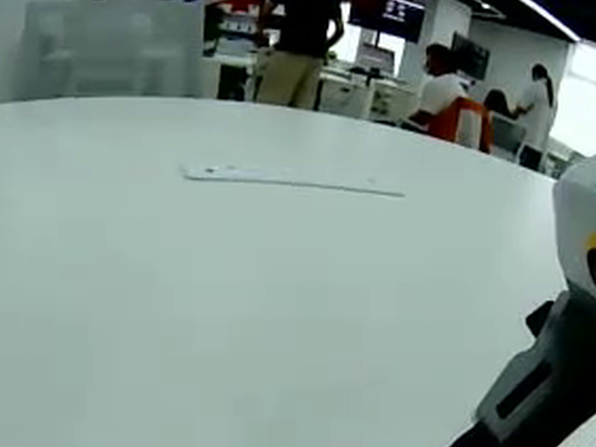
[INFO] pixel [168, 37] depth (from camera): 44.0 in
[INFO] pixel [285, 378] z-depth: 9.5 in
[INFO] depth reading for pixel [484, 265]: 18.1 in
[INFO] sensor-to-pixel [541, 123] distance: 167.3 in
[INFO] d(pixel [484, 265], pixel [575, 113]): 250.6 in
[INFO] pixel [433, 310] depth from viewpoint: 13.7 in
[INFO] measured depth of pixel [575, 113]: 210.4 in
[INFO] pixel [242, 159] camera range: 24.8 in
